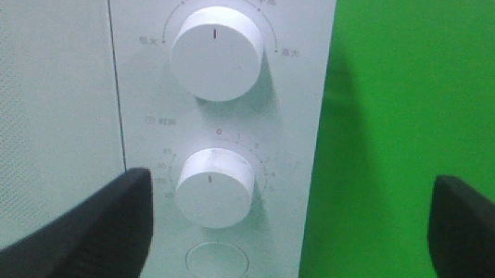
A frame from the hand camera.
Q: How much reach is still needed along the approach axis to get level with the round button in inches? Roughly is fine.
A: 4 in
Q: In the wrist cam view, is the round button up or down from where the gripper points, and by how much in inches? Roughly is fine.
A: 4 in down
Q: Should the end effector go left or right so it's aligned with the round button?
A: left
